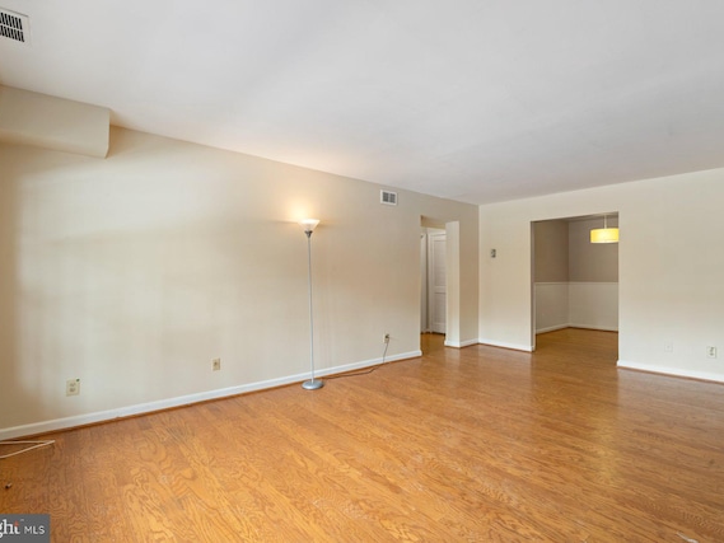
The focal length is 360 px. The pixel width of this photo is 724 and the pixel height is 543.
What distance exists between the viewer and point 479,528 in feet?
5.73

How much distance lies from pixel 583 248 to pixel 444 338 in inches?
160

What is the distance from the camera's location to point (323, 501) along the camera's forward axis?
199 centimetres

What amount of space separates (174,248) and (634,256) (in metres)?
5.45

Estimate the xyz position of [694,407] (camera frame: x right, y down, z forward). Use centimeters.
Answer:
(309, 126, 333)

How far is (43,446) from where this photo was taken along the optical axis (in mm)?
2612

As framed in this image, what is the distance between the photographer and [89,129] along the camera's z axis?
276 cm

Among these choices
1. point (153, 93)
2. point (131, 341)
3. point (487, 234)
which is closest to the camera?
point (153, 93)

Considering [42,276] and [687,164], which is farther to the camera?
[687,164]

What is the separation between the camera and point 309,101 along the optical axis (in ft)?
8.64

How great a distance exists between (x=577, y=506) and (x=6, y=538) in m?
2.78

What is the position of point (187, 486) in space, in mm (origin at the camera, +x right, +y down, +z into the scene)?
(-1013, 1252, 2144)

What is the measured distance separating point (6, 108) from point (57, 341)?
66.0 inches

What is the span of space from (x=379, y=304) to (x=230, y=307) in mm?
2016

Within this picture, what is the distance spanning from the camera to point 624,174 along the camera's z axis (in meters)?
4.37

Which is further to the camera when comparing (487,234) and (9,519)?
(487,234)

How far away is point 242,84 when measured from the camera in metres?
2.43

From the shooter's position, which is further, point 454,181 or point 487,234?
point 487,234

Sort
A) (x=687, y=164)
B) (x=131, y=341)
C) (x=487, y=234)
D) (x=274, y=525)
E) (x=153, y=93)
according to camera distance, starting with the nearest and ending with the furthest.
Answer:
(x=274, y=525) < (x=153, y=93) < (x=131, y=341) < (x=687, y=164) < (x=487, y=234)

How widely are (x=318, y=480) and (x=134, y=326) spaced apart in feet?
6.93

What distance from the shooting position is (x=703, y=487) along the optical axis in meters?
2.05

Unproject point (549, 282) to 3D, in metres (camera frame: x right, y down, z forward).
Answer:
(4.06, 0.25, 7.82)

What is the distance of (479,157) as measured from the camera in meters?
3.80
